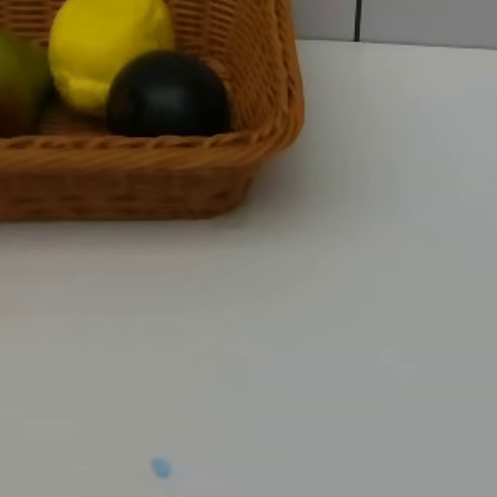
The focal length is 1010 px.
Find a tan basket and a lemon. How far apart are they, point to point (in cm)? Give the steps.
Tan basket: pixel (69, 171), depth: about 47.8 cm
Lemon: pixel (114, 20), depth: about 53.5 cm
Difference in the image plane: about 8.9 cm
Depth difference = 53.5 - 47.8 = 5.7 cm
Distance = sqrt(difference in the image plane^2 + depth difference^2) = sqrt(8.9^2 + 5.7^2) = 10.6 cm
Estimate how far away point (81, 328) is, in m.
0.495
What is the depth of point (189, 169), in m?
0.488
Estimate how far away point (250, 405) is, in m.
0.471
